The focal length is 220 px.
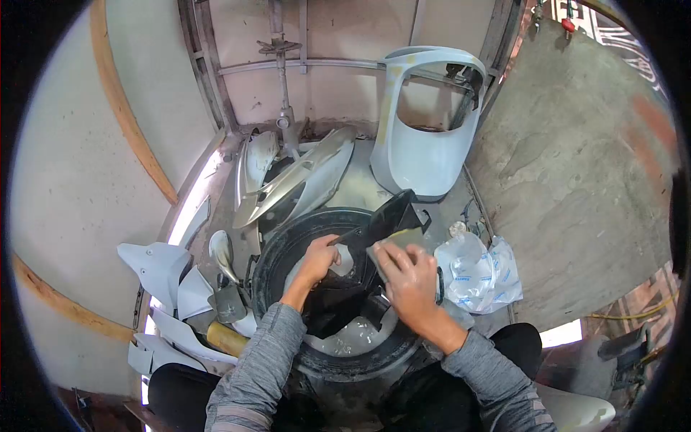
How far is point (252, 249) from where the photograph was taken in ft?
2.316

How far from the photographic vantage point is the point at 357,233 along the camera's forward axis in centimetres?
45.3

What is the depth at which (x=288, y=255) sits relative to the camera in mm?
621

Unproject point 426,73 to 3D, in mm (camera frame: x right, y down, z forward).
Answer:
(372, -720, 840)

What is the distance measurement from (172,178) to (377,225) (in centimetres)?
103.5

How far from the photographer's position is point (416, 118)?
1150 millimetres

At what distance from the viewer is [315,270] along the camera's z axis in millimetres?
394

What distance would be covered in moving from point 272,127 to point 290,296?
1.099m

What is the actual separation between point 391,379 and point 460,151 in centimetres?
86.9

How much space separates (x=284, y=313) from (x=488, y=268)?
536 millimetres

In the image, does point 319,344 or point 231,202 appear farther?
point 231,202

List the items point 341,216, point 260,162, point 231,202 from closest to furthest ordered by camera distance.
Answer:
point 341,216
point 260,162
point 231,202

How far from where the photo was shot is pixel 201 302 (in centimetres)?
58.3

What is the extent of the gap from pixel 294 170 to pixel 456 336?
68.7cm

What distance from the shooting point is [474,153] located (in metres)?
0.996

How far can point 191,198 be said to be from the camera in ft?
3.033

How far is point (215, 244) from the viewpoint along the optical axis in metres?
0.693

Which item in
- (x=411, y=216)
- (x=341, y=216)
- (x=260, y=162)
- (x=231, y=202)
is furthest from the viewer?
(x=231, y=202)

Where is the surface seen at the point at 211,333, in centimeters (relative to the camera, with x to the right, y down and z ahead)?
(-42.4, 33.8, 51.8)

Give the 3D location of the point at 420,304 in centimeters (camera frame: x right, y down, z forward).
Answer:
(10.5, 12.1, 30.1)

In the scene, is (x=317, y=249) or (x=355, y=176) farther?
(x=355, y=176)

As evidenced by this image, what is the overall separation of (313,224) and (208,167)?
860 mm
